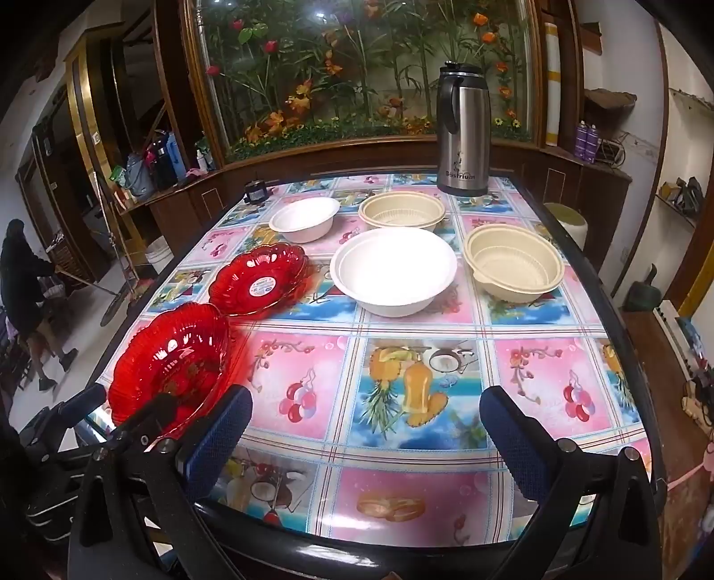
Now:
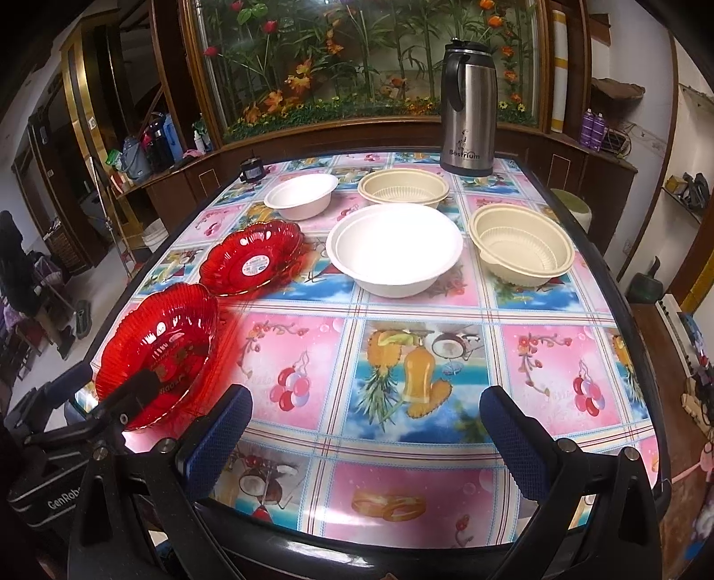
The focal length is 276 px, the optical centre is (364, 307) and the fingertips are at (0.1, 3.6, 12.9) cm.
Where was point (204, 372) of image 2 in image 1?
[217, 387]
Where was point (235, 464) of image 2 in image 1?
[247, 472]
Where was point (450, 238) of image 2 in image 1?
[444, 260]
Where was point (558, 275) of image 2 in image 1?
[549, 290]
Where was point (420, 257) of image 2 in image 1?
[417, 278]
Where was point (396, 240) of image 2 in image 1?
[395, 262]
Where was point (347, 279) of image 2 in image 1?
[349, 300]
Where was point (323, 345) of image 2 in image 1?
[328, 361]
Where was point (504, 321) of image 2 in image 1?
[497, 336]
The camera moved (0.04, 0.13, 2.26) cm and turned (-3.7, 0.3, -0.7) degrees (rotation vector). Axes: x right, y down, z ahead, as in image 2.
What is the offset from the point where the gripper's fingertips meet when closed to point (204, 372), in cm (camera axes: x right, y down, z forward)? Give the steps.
In image 1: (217, 387)
Lens distortion: too large to triangulate
Estimated depth ≈ 23.8 cm
Right of the camera ≈ -16.2 cm
Down from the camera ≈ 6.5 cm
Offset = (right, down, depth) − fingertips = (-16.2, 6.5, 23.8) − (0.1, 3.6, 12.9) = (-16.3, 2.9, 10.9) cm
Would the fingertips close on that exact spot? no
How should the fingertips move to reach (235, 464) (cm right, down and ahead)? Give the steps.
In image 1: (247, 472)
Lens distortion: too large to triangulate
Estimated depth ≈ 19.3 cm
Right of the camera ≈ -11.3 cm
Down from the camera ≈ 13.8 cm
Offset = (right, down, depth) − fingertips = (-11.3, 13.8, 19.3) − (0.1, 3.6, 12.9) = (-11.4, 10.2, 6.4) cm
Would the fingertips close on that exact spot? no
